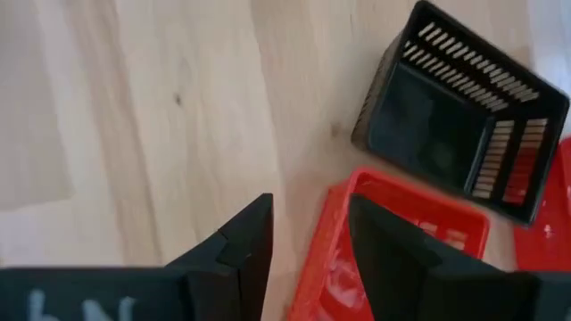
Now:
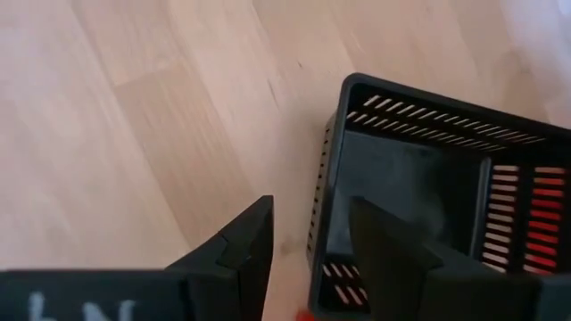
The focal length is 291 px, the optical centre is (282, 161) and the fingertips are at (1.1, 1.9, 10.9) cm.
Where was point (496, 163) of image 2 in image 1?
[497, 120]
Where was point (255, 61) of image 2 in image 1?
out of view
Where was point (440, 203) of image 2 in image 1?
[450, 146]
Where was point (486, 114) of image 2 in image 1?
[502, 57]
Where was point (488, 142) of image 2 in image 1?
[496, 94]
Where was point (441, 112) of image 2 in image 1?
[471, 50]
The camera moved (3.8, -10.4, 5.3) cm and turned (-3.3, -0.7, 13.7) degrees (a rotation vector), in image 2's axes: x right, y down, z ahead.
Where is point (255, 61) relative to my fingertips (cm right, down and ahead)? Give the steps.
In image 1: out of view, so can't triangulate
Estimated depth ~ 17.9 cm
Right of the camera = (x - centre x) * depth / focal length = (255 - 282) * 17.9 / 291 = -1.7 cm
Down from the camera = (y - centre y) * depth / focal length = (61 - 161) * 17.9 / 291 = -6.2 cm
From the fingertips = (right, down, depth) - fingertips = (-1.7, -6.2, 17.9) - (1.1, 1.9, 10.9) = (-2.8, -8.1, 7.0) cm
If I closed now, would that point be between the fingertips? no
